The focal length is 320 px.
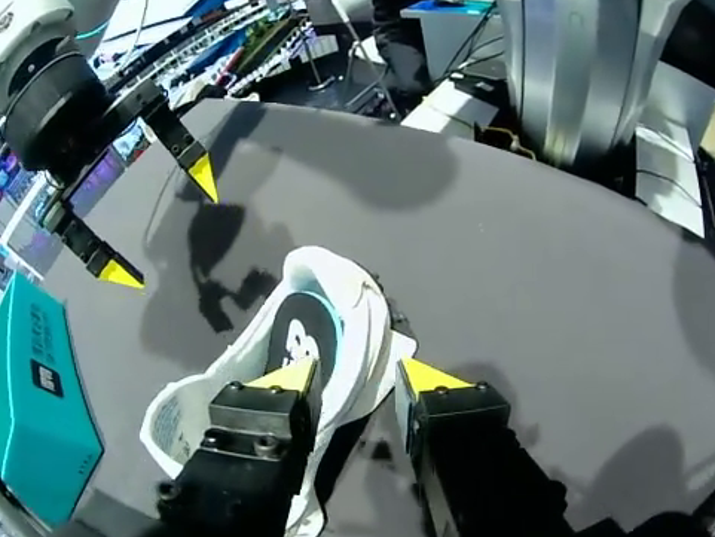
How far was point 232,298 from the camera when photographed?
32.6 cm

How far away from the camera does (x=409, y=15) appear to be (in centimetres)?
83.5

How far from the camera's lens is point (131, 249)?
0.441 metres

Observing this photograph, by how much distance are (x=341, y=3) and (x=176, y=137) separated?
57.77 inches

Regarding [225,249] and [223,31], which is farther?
[223,31]

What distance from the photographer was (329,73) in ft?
7.611

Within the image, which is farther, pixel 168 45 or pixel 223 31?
pixel 223 31

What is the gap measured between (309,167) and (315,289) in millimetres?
269

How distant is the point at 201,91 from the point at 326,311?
5.782ft

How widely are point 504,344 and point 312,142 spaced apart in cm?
37.4

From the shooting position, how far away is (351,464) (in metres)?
0.212

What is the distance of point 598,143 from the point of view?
477 millimetres

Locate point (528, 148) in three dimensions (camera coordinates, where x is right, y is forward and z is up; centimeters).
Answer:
(40.0, 62.0, 27.8)

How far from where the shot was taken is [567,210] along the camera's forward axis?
0.880 feet

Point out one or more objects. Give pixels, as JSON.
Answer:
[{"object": "shoe", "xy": [302, 350]}]

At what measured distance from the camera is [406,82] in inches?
43.77

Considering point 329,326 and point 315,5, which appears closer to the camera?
point 329,326

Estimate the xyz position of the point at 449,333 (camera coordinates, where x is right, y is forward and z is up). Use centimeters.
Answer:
(7.5, 24.6, -5.4)
